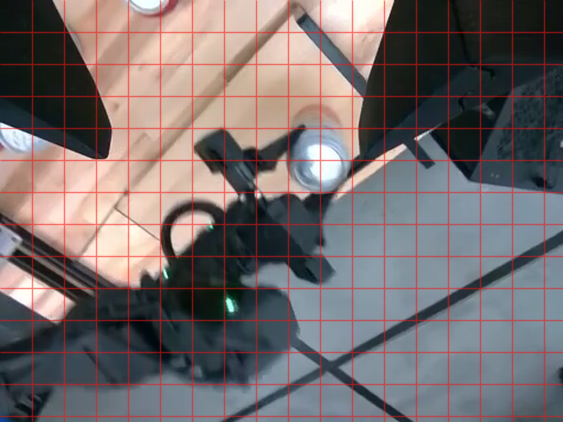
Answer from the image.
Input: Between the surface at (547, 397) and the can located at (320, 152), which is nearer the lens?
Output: The can located at (320, 152).
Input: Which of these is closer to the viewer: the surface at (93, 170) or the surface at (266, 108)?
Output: The surface at (266, 108).
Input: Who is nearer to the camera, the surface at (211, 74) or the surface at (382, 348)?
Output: The surface at (211, 74).
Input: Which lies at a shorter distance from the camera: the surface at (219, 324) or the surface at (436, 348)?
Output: The surface at (219, 324).
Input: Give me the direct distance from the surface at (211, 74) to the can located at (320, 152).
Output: ~22.1 centimetres.
